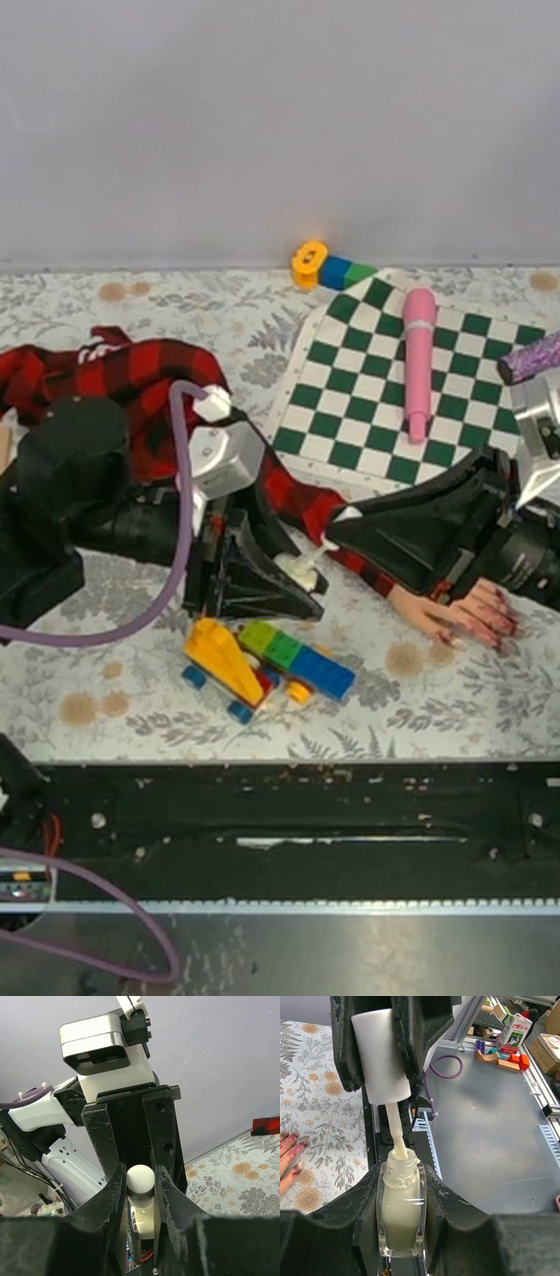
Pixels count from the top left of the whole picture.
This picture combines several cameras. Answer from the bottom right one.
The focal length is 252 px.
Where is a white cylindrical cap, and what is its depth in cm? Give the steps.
Position in the image: (382, 1053)
Opposite edges: (370, 1011), (391, 1102)
Span in pixels = sqrt((391 - 370)^2 + (1102 - 1011)^2) = 93 px
Actual span: about 3.0 cm
Depth = focal length * actual span / span in pixels = 252 * 3.0 / 93 = 8.1 cm
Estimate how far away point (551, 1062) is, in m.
2.392
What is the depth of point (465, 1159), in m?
0.569
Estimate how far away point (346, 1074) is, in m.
0.083
